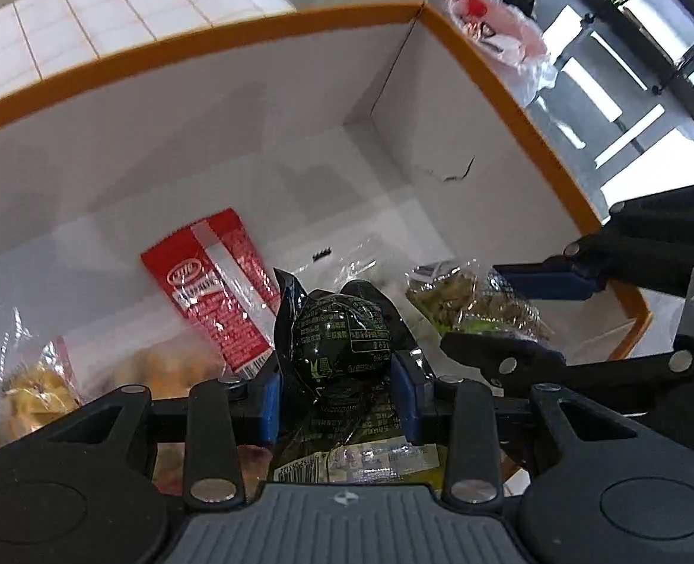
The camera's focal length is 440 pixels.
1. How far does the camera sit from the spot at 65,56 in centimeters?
26.8 centimetres
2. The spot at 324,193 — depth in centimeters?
28.5 centimetres
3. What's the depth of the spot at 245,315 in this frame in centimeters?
23.6 centimetres
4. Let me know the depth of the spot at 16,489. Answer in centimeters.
5.0 centimetres
